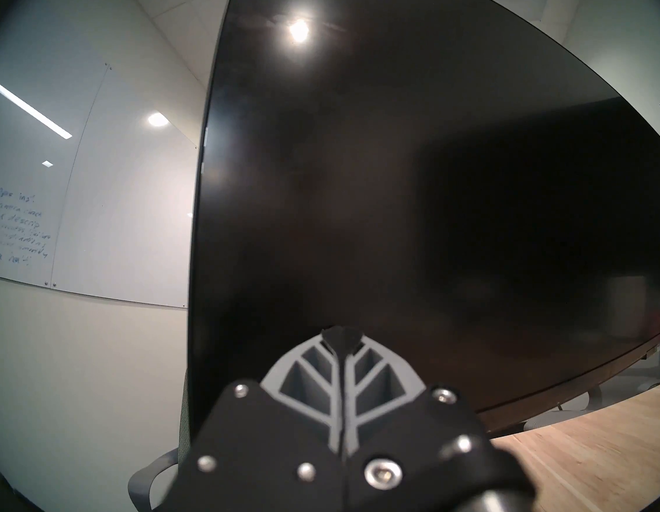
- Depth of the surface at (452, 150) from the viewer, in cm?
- Its depth is about 17.9 centimeters.
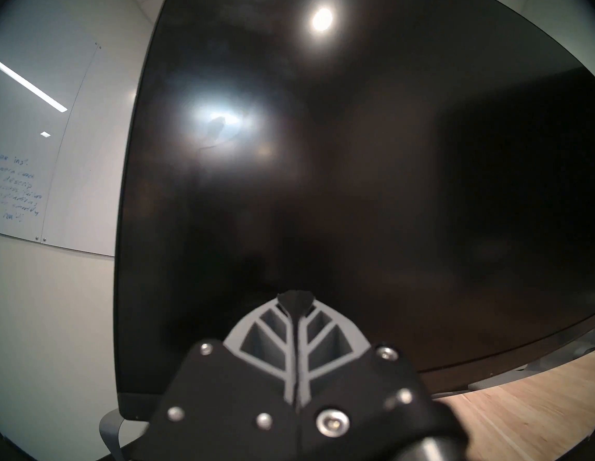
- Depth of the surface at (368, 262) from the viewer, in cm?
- Its depth is about 14.2 centimeters.
